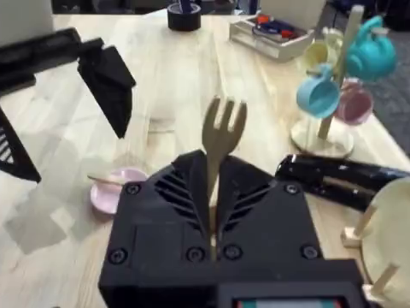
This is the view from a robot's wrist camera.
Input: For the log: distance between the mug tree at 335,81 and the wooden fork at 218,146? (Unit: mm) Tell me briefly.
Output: Around 308 mm, point to point.
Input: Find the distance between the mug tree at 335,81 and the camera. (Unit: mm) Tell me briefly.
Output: About 426 mm from the camera.
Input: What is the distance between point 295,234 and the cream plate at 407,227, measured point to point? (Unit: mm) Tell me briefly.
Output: That's roughly 237 mm.
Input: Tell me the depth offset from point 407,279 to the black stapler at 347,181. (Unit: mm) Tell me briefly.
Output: Something like 117 mm.
